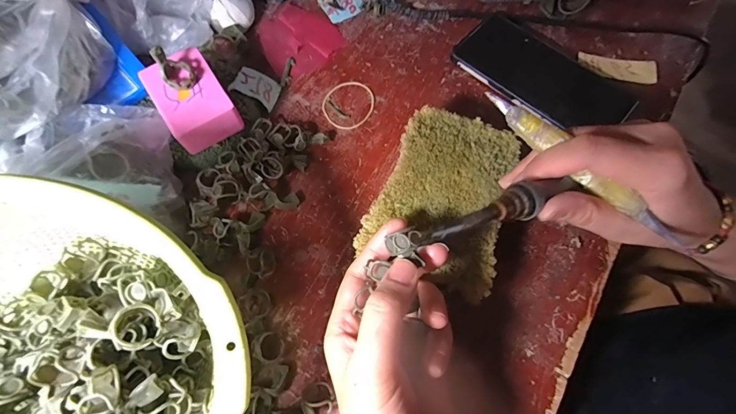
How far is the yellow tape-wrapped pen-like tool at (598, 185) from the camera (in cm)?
22.4
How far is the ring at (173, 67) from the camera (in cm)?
25.6
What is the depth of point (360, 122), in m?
0.327
